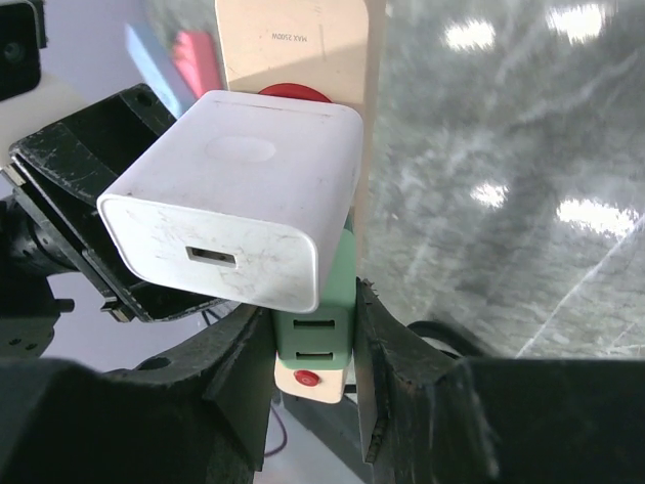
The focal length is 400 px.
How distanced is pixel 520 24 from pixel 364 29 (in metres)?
0.162

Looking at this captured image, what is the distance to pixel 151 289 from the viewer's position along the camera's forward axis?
0.196 m

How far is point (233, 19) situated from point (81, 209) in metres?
0.109

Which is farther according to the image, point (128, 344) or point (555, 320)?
point (128, 344)

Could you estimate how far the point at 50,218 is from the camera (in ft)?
0.583

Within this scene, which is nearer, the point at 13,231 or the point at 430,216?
the point at 13,231

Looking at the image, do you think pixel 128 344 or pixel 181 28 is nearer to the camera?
pixel 181 28

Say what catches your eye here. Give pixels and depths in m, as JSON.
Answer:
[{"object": "charger", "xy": [238, 200], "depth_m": 0.091}, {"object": "plug", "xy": [316, 328], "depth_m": 0.124}]

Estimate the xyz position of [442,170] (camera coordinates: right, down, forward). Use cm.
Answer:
(8.8, -5.2, 29.2)

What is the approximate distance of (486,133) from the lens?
0.843 feet

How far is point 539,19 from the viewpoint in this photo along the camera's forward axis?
0.214 m

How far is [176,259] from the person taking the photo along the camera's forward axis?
100mm

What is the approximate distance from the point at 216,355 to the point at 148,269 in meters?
0.037

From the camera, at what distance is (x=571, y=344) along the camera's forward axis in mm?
254

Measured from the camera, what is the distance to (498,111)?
0.247m

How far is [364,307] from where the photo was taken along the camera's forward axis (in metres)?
0.118

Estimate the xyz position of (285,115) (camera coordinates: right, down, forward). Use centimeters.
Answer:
(-1.1, -3.7, 11.7)

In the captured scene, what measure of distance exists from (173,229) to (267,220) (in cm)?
2.4
